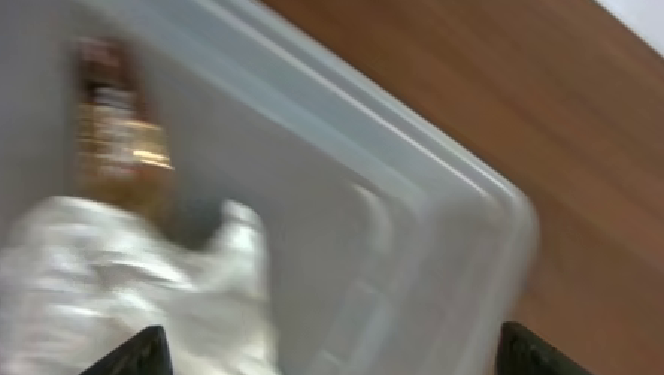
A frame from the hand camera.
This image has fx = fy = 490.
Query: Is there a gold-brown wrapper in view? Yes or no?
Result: Yes
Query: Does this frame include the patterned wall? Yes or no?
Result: No
